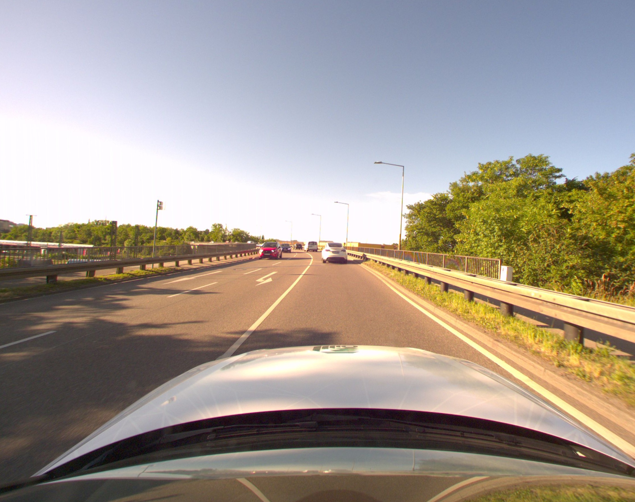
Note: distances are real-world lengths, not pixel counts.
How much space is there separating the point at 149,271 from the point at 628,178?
21.1m

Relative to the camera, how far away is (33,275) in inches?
342

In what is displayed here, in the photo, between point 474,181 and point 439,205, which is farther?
point 474,181

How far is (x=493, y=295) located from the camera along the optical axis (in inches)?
186

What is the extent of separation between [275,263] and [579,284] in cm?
1688

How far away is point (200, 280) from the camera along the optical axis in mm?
11702

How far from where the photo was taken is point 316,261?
23.4 metres

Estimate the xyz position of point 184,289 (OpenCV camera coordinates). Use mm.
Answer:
(-4335, 1234, 9341)

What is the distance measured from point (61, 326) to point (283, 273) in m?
9.19

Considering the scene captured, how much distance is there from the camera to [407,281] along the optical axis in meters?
9.45

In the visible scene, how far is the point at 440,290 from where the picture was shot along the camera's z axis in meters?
7.53

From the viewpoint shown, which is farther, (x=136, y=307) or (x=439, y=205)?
(x=439, y=205)

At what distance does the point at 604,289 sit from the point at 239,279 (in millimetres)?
12709

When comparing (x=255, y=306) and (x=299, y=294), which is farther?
(x=299, y=294)

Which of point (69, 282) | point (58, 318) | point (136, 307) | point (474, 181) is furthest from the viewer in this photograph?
point (474, 181)

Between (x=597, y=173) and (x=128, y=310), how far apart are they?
1108 inches

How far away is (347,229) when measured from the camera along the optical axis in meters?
48.8

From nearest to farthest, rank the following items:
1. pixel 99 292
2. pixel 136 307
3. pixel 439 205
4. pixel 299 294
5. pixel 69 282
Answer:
pixel 136 307
pixel 299 294
pixel 99 292
pixel 69 282
pixel 439 205

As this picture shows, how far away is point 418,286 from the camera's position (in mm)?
8350

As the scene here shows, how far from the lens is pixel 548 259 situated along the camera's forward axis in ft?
27.1

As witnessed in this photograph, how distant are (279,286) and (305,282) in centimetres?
128

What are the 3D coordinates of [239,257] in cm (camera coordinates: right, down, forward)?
(-721, 58, 2608)

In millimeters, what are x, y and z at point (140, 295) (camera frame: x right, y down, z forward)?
(-5082, 1266, 8273)
